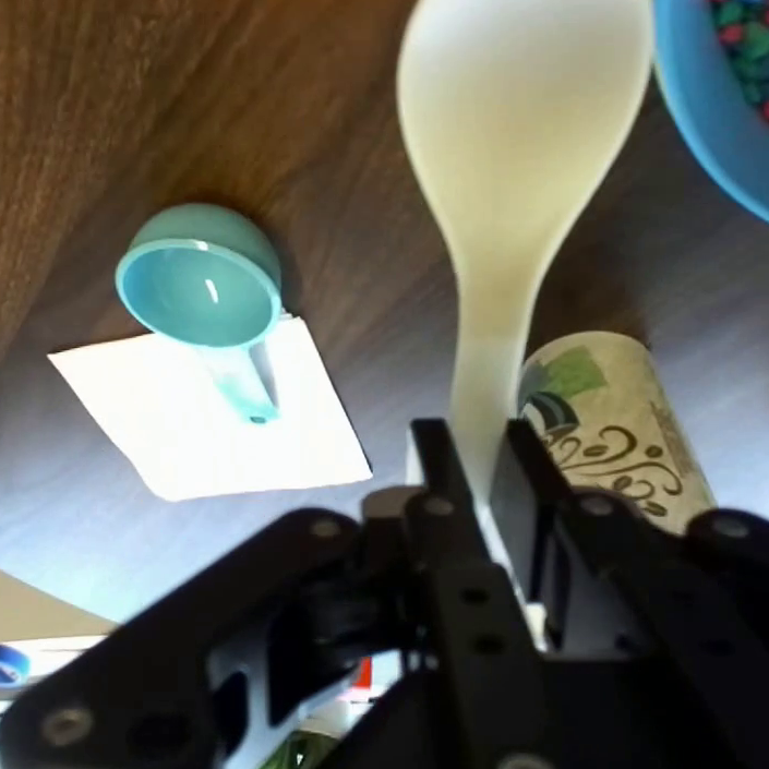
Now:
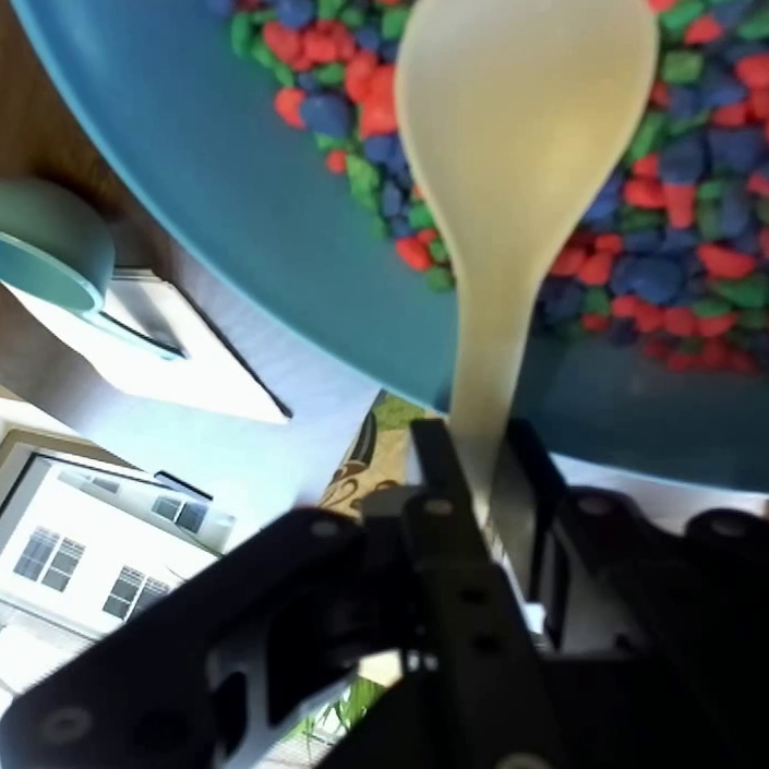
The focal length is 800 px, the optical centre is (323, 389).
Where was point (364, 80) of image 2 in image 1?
out of view
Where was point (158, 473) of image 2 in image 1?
hidden
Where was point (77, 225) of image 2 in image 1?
[264, 240]
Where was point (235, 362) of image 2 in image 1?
[336, 409]
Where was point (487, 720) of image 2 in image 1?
on the gripper
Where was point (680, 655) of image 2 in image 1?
on the gripper
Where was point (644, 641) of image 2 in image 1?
on the gripper
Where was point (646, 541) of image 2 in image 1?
on the gripper
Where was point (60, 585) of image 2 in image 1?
out of view
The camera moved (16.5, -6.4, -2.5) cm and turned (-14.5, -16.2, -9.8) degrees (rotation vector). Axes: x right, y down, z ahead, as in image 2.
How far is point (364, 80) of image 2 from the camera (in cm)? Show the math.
In image 1: out of view, so can't triangulate
Estimated depth ≈ 14.2 cm
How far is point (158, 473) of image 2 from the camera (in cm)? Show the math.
In image 1: hidden, so can't triangulate
Estimated depth ≈ 66.6 cm
